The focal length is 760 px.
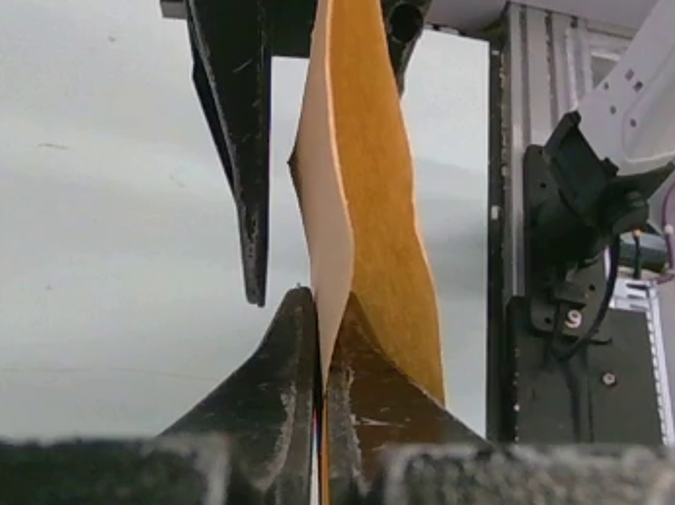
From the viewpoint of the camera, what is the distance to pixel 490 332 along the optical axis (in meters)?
0.629

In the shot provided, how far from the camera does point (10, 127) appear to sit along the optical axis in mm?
656

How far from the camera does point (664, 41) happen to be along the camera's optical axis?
18.44 inches

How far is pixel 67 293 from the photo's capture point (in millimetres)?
584

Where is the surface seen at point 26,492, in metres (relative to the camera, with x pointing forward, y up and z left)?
(0.034, -0.011, 0.014)

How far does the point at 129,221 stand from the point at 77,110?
0.427ft

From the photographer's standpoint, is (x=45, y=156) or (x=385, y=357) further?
(x=45, y=156)

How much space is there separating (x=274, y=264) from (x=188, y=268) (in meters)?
0.069

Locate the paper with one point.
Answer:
(365, 133)

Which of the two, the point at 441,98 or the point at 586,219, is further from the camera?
the point at 441,98

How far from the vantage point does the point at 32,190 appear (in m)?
0.626

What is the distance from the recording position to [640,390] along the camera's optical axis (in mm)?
610

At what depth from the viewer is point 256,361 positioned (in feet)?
0.352

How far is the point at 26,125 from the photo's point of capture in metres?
0.658

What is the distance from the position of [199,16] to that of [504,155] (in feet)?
1.919

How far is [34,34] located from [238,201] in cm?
61.0

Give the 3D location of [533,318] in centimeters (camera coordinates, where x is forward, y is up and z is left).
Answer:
(62.0, -5.3, -15.8)

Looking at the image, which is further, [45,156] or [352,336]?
[45,156]
